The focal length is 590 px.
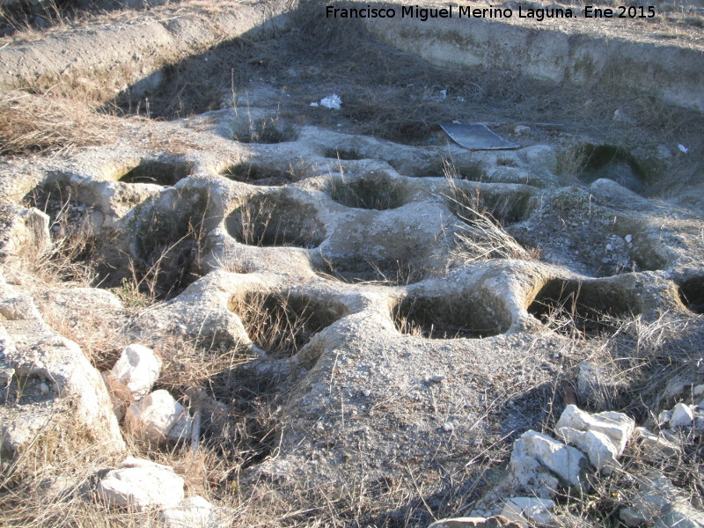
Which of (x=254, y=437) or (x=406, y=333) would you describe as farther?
(x=406, y=333)

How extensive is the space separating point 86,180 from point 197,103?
2.55 metres

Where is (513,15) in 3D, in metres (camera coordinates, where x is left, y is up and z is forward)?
(-2.50, 3.85, 9.14)

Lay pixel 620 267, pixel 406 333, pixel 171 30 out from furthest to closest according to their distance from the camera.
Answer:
pixel 171 30 → pixel 620 267 → pixel 406 333

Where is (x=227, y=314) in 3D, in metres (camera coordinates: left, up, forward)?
(0.81, -0.33, 3.82)

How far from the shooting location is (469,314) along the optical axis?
161 inches

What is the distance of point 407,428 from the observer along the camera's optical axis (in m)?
2.91

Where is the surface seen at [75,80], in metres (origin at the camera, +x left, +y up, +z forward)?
(3.23, 2.14, 6.88)

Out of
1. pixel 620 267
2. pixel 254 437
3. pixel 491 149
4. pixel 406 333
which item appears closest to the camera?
pixel 254 437

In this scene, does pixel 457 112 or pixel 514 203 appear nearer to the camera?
pixel 514 203

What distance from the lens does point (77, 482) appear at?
247 cm

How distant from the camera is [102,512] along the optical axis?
232 cm

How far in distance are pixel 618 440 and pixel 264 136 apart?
5.32 meters

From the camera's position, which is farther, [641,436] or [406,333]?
[406,333]

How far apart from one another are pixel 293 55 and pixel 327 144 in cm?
336

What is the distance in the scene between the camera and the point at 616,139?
269 inches

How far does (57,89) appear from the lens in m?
6.64

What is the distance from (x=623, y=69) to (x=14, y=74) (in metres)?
7.24

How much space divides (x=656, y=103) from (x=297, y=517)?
684 centimetres

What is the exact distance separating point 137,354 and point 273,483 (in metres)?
1.16

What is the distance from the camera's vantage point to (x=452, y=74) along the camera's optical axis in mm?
8484

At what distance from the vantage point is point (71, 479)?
248cm

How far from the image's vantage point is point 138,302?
432cm
